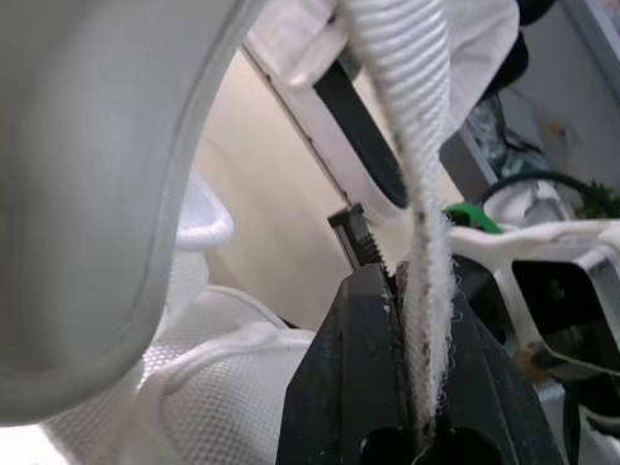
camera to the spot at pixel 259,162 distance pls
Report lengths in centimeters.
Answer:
It's roughly 28.5 cm from the lens.
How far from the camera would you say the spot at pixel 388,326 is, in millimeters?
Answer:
The depth is 68 mm.
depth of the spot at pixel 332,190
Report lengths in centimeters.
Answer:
Its depth is about 35.0 cm.
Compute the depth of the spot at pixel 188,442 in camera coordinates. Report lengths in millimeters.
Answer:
That's 88 mm.
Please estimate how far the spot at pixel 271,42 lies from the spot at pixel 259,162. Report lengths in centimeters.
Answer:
Estimated: 9.9 cm.
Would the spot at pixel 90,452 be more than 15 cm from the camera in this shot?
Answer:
No.
